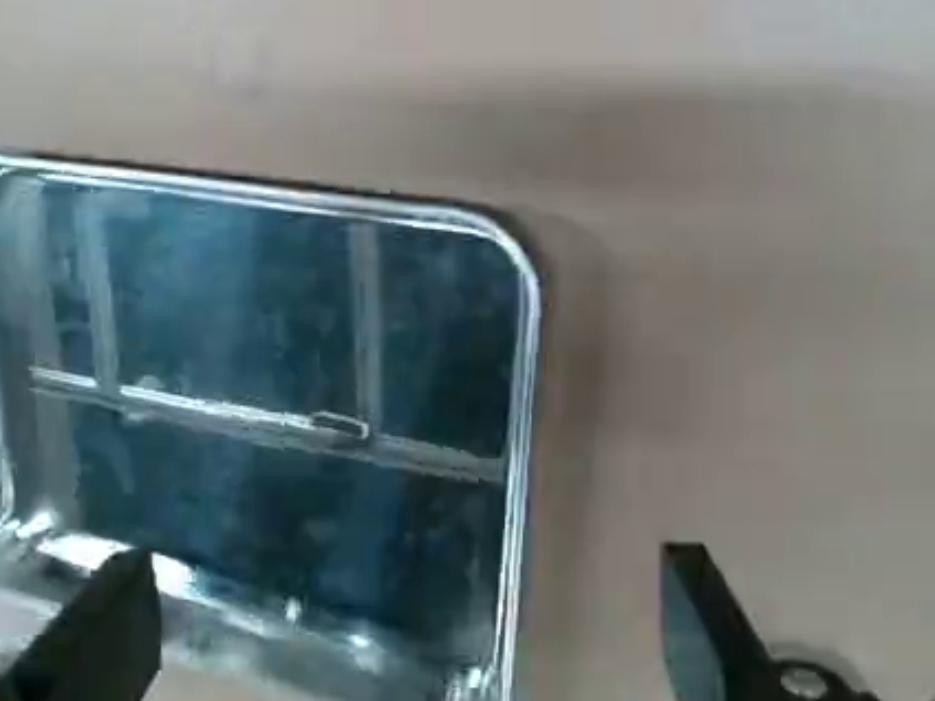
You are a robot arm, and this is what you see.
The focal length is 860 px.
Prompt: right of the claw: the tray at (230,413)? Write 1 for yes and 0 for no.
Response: 0

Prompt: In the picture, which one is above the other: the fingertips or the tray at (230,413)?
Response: The tray at (230,413).

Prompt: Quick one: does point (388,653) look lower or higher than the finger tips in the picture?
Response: Lower.

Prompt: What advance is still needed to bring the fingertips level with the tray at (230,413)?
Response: 0.179 metres.

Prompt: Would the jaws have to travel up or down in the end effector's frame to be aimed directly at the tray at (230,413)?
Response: Down.

